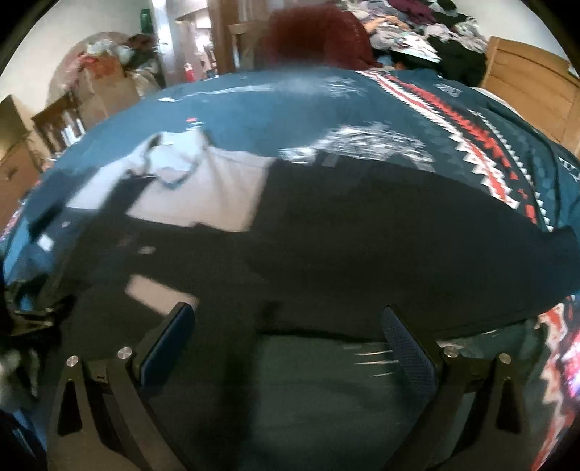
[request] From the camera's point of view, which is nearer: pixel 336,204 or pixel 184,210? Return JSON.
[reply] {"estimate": "pixel 336,204"}
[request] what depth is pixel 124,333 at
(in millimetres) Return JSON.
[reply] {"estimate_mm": 149}
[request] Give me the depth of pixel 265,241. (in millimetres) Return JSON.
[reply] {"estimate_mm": 201}
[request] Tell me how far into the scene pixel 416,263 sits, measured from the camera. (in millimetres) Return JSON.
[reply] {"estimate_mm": 159}
